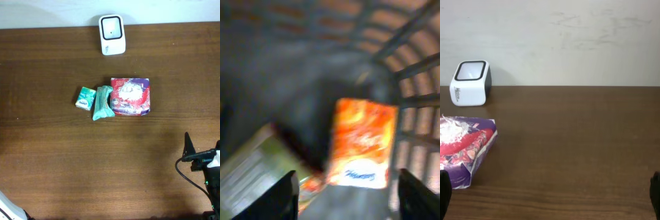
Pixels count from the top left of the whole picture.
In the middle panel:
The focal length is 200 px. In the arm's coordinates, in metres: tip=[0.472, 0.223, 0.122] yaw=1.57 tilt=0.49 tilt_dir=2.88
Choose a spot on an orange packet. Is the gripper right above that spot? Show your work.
Orange packet: at (361, 143)
Spot straight below the gripper: (336, 151)
Error right in the picture ≈ 0.021 m
Error up in the picture ≈ 0.006 m
Picture right, in the arm's axes = (cos(yaw), sin(yaw)) = (cos(1.57), sin(1.57)) = (0.001, 1.000)
Picture up, in the arm's axes = (-sin(yaw), cos(yaw)) = (-1.000, 0.001)
Move = error right × picture right + error up × picture up = 0.021 × (0.001, 1.000) + 0.006 × (-1.000, 0.001) = (-0.006, 0.021) m
Goal = tip + move = (0.472, 0.223) + (-0.006, 0.021) = (0.466, 0.244) m
Distance to move = √((-0.006)² + 0.021²) = 0.022 m
Lined up (within 0.02 m)? 0.022 ≥ 0.02, so no
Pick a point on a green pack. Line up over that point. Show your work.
Green pack: at (245, 177)
Spot straight below the gripper: (336, 151)
Error right in the picture ≈ -0.059 m
Error up in the picture ≈ -0.008 m
Picture right, in the arm's axes = (cos(yaw), sin(yaw)) = (cos(1.57), sin(1.57)) = (0.001, 1.000)
Picture up, in the arm's axes = (-sin(yaw), cos(yaw)) = (-1.000, 0.001)
Move = error right × picture right + error up × picture up = -0.059 × (0.001, 1.000) + (-0.008) × (-1.000, 0.001) = (0.008, -0.059) m
Goal = tip + move = (0.472, 0.223) + (0.008, -0.059) = (0.480, 0.164) m
Distance to move = √(0.008² + (-0.059)²) = 0.060 m
Lined up already (within 0.02 m)? 0.060 ≥ 0.02, so no
